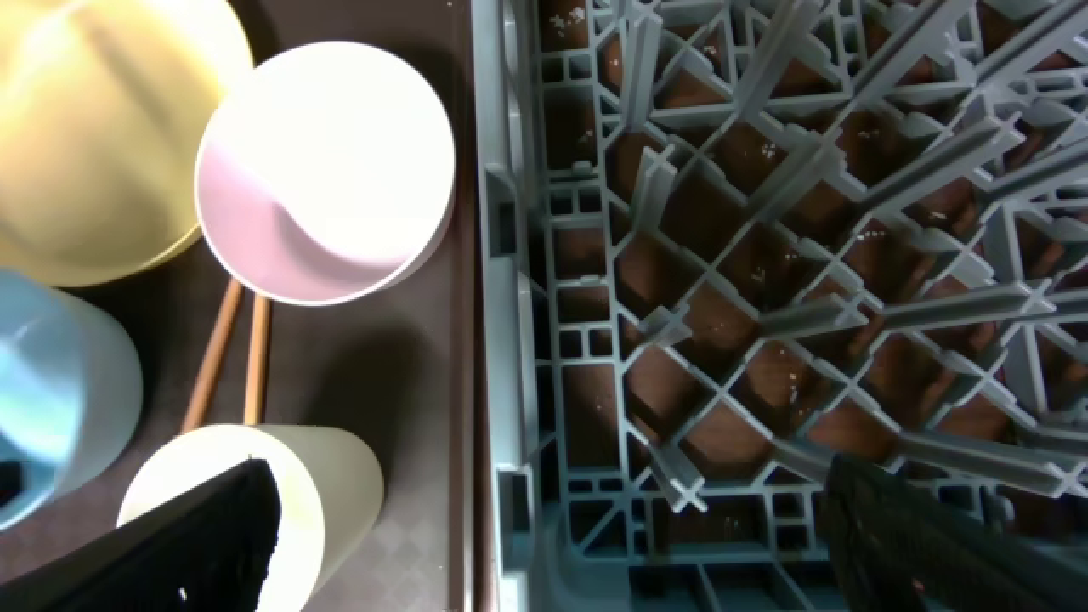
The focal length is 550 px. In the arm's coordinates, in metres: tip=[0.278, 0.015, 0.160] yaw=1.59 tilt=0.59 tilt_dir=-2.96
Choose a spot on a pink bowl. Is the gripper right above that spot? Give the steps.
Pink bowl: pixel (325, 170)
Spot straight below the gripper: (577, 434)
Offset right in the picture ≈ -0.130 m
Offset up in the picture ≈ 0.130 m
Picture right, in the arm's axes = (cos(yaw), sin(yaw)) = (cos(1.59), sin(1.59)) = (-0.019, 1.000)
Picture up, in the arm's axes = (-sin(yaw), cos(yaw)) = (-1.000, -0.019)
Move = offset right × picture right + offset up × picture up = -0.130 × (-0.019, 1.000) + 0.130 × (-1.000, -0.019) = (-0.128, -0.132) m
Goal = tip + move = (0.278, 0.015) + (-0.128, -0.132) = (0.150, -0.117) m
Distance to move = √((-0.128)² + (-0.132)²) = 0.184 m
Lined up (within 0.02 m)? 0.184 ≥ 0.02, so no
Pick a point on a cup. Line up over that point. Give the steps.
Cup: pixel (345, 488)
Spot straight below the gripper: (577, 434)
Offset right in the picture ≈ -0.086 m
Offset up in the picture ≈ -0.018 m
Picture right, in the arm's axes = (cos(yaw), sin(yaw)) = (cos(1.59), sin(1.59)) = (-0.019, 1.000)
Picture up, in the arm's axes = (-sin(yaw), cos(yaw)) = (-1.000, -0.019)
Move = offset right × picture right + offset up × picture up = -0.086 × (-0.019, 1.000) + (-0.018) × (-1.000, -0.019) = (0.020, -0.086) m
Goal = tip + move = (0.278, 0.015) + (0.020, -0.086) = (0.298, -0.071) m
Distance to move = √(0.020² + (-0.086)²) = 0.088 m
Lined up before moving (within 0.02 m)? 0.088 ≥ 0.02, so no
